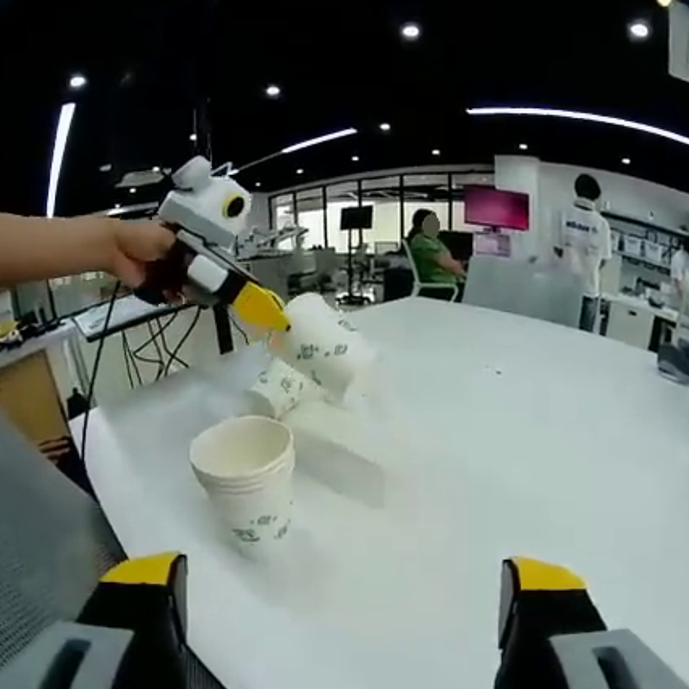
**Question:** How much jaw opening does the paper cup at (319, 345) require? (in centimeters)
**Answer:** About 7.5 centimeters

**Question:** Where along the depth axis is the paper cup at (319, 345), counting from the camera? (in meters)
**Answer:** About 0.267 meters

